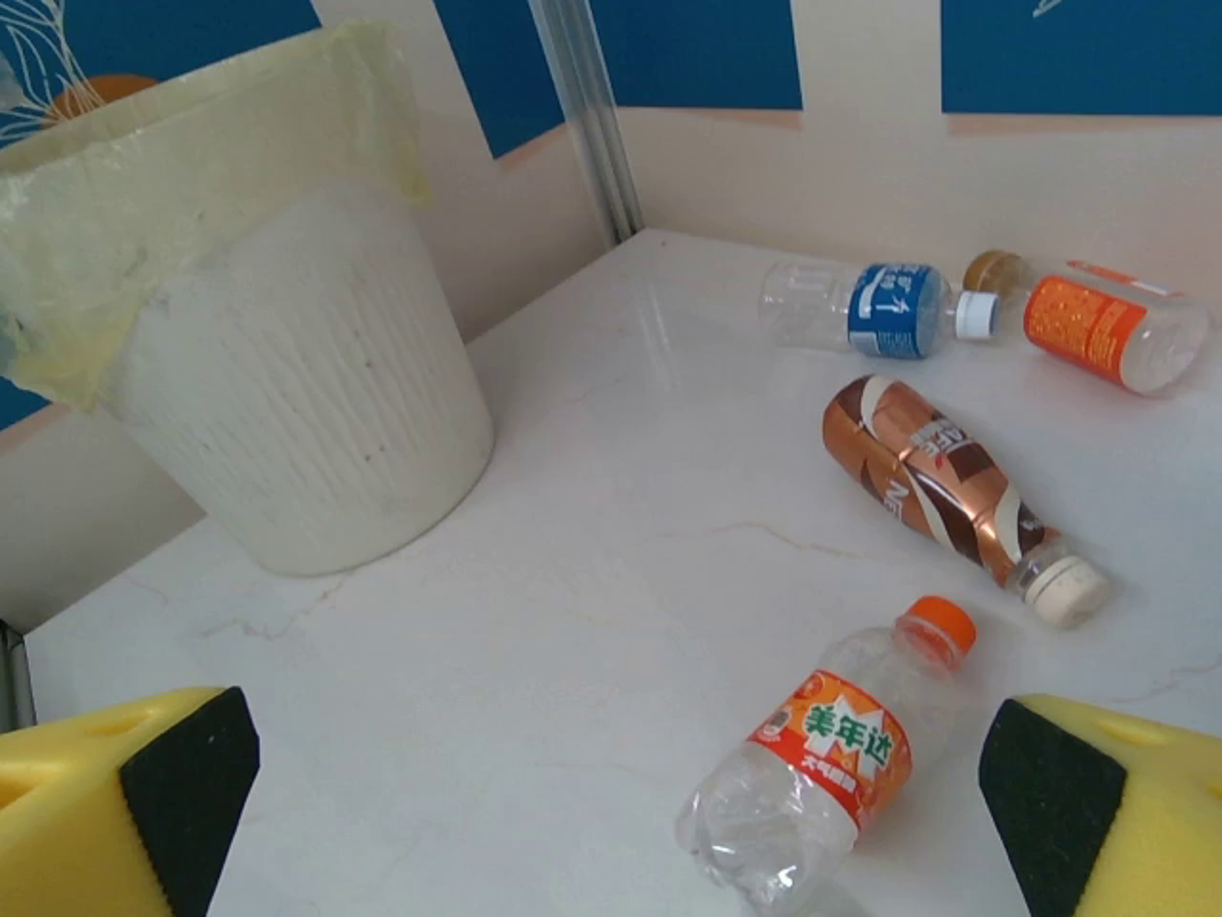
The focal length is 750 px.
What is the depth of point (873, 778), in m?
0.278
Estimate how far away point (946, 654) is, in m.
0.323
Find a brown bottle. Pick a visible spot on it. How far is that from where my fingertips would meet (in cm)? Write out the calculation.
Where the fingertips would meet: pixel (617, 727), depth ≈ 9.4 cm
Brown bottle: pixel (913, 459), depth ≈ 38.7 cm
Forward = object depth - fingertip depth = 38.7 - 9.4 = 29.3 cm
Right of the fingertips ≈ 15.7 cm
Down from the fingertips ≈ -3.3 cm
Distance = √(forward² + right² + down²) = √(29.3² + 15.7² + (-3.3)²) = 33.4 cm
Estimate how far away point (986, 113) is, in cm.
51.1
